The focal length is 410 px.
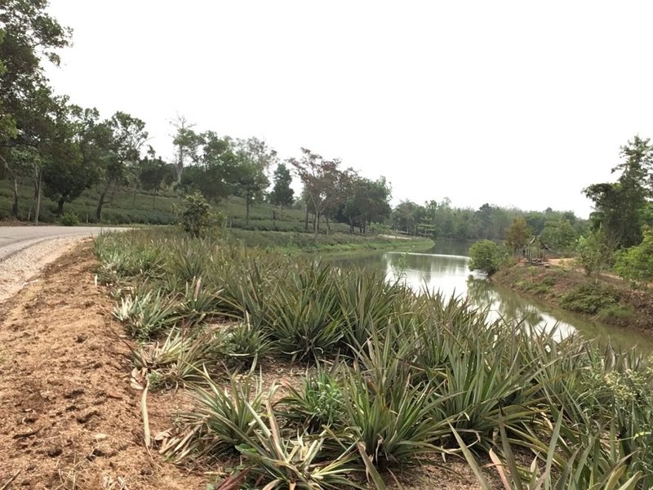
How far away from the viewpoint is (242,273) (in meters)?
5.32

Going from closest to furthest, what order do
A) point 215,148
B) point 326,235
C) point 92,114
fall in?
1. point 92,114
2. point 215,148
3. point 326,235

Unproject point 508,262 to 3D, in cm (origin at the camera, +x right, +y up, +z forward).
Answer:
(1557, -150, 3538)

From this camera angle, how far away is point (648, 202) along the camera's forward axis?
91.2ft

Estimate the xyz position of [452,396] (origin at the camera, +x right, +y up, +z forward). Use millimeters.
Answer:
(709, -851, 2318)

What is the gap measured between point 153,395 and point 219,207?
53.2 metres

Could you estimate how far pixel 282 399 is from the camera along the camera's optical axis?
2662 millimetres

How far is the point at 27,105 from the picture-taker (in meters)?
18.4

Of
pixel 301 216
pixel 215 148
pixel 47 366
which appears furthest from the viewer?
pixel 301 216

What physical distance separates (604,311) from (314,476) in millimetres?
21508

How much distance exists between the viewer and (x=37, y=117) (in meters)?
18.8

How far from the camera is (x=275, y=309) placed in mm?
4145

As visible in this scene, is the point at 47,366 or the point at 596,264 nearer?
the point at 47,366

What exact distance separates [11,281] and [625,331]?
20972mm

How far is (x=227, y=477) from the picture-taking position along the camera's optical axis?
82.2 inches

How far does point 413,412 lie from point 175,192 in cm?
5697

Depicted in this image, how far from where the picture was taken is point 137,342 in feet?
12.4

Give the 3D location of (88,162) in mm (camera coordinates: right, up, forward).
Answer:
(-17786, 6193, 30844)

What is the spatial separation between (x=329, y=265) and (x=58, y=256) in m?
7.87

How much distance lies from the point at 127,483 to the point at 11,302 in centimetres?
476

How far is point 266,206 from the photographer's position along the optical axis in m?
70.6

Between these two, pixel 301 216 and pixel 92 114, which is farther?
pixel 301 216

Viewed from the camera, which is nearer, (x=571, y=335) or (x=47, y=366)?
(x=47, y=366)
